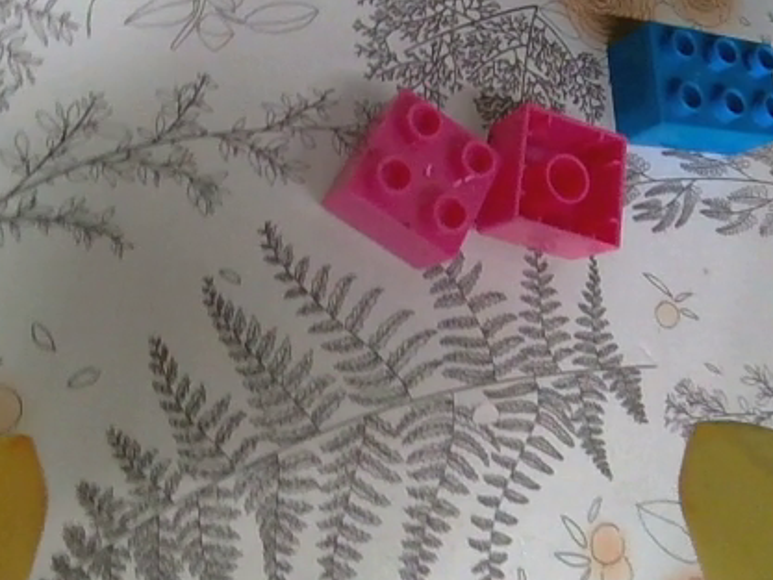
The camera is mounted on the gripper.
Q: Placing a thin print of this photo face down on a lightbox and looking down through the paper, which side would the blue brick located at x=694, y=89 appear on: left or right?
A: Left
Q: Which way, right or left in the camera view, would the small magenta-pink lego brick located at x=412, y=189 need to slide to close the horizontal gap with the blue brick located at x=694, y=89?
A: Right
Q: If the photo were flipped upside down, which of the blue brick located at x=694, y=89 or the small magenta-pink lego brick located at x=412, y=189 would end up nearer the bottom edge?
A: The blue brick
